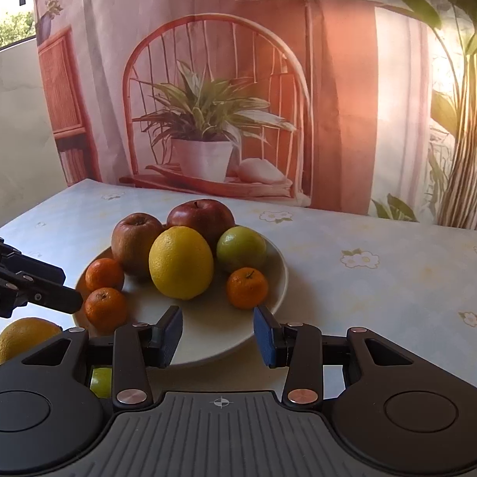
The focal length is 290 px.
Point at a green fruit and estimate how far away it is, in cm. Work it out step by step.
Position in the image: (241, 247)
Edges: (216, 251), (266, 245)
Span in pixels = √((266 − 216)² + (251 − 245)²) = 50 px
Actual span ≈ 4.4 cm
Distance from the camera = focal length × actual span / span in pixels = 290 × 4.4 / 50 = 25.5 cm
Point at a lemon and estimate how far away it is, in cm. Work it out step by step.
Position in the image: (180, 254)
Edges: (164, 231), (196, 295)
Span in pixels = √((196 − 164)² + (295 − 231)²) = 72 px
Actual span ≈ 6.0 cm
Distance from the camera = focal length × actual span / span in pixels = 290 × 6.0 / 72 = 24.2 cm
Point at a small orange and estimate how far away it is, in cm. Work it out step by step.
Position in the image: (247, 284)
Edges: (228, 299), (264, 276)
Span in pixels = √((264 − 228)² + (299 − 276)²) = 43 px
Actual span ≈ 3.4 cm
Distance from the camera = focal length × actual span / span in pixels = 290 × 3.4 / 43 = 22.9 cm
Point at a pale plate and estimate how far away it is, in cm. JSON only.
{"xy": [215, 328], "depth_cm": 22.4}
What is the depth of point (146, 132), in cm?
59.2
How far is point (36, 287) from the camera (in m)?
0.159
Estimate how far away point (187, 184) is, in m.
0.610
